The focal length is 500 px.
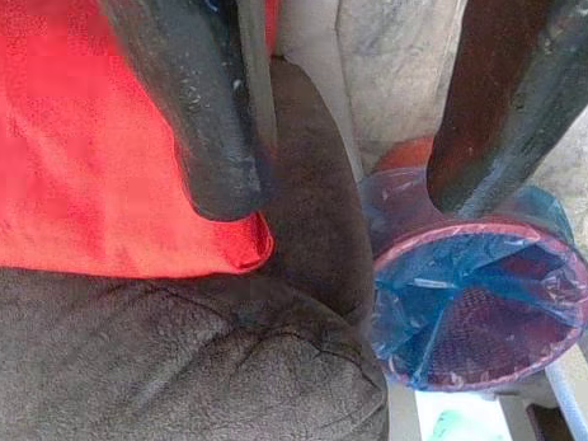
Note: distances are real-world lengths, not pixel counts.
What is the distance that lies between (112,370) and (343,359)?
9.0cm

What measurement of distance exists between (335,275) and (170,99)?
0.238 meters

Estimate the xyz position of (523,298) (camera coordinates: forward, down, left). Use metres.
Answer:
(0.580, 0.091, -0.270)

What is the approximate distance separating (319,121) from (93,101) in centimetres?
29.0

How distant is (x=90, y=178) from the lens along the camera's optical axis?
17.9 cm

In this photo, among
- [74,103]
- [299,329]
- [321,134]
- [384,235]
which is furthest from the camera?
[384,235]

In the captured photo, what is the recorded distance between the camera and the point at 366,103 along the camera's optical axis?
2.280ft

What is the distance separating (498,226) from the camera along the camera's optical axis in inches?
18.71

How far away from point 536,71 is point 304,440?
0.176 metres

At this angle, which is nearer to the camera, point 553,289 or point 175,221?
point 175,221

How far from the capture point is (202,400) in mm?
191

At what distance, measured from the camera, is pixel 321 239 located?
0.313 m

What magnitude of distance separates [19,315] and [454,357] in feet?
1.832

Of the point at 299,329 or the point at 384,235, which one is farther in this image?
the point at 384,235

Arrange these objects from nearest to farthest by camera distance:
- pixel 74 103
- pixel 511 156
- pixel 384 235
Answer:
pixel 511 156 < pixel 74 103 < pixel 384 235

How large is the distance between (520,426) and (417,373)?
1.766 ft

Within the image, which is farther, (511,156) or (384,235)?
(384,235)

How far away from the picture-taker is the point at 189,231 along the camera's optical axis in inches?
6.99

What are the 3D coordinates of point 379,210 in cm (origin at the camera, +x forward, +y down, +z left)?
(54.7, -1.1, -9.3)

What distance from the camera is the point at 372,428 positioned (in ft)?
0.709

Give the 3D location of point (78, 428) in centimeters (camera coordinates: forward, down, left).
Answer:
(19.4, 7.9, 8.1)

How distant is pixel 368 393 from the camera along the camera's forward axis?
0.210m

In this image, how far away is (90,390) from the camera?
0.194 metres
